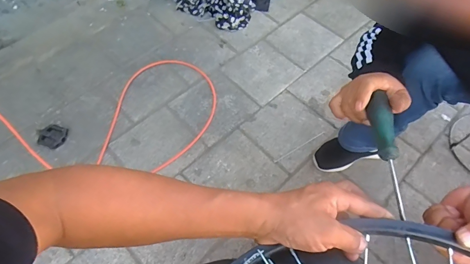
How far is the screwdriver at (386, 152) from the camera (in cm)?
42.0
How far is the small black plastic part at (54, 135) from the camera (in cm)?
97.8
